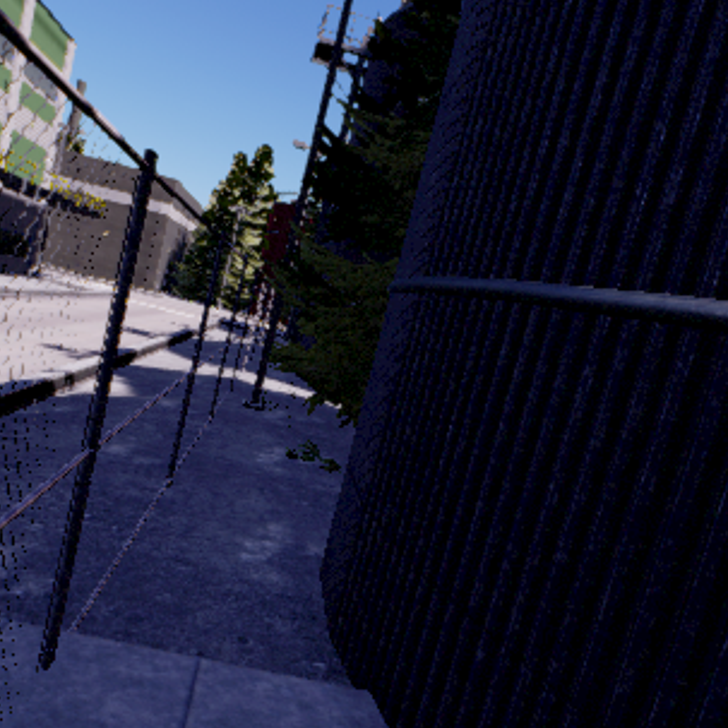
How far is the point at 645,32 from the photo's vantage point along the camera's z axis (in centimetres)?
399

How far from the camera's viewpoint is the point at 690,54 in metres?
3.68

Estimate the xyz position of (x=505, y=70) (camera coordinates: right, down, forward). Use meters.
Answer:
(0.94, -1.93, 5.36)

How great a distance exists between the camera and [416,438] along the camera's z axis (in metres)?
5.34

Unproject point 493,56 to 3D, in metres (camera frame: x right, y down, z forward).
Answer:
(0.90, -2.13, 5.64)

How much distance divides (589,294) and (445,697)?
2.35 m

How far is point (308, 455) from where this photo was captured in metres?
12.9

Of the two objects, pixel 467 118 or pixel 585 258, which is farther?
pixel 467 118

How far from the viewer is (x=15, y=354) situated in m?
17.4

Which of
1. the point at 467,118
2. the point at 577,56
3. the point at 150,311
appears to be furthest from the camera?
the point at 150,311

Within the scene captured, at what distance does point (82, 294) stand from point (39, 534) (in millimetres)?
40519

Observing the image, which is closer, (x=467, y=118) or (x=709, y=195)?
(x=709, y=195)

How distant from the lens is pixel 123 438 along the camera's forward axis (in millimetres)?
11520

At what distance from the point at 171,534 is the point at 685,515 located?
5670 mm

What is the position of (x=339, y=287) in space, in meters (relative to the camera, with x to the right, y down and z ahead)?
(-0.52, -1.51, 15.97)

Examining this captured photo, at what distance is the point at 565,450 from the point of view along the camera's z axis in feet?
12.5

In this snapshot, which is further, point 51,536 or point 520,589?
point 51,536

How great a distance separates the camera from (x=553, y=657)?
3.57 m

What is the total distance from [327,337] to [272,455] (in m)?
3.46

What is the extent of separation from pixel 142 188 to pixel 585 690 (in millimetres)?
3336

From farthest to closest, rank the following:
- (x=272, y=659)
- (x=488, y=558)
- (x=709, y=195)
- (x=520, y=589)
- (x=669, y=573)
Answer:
(x=272, y=659)
(x=488, y=558)
(x=520, y=589)
(x=709, y=195)
(x=669, y=573)

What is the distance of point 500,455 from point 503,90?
2.55 meters

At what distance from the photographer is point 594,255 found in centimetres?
395
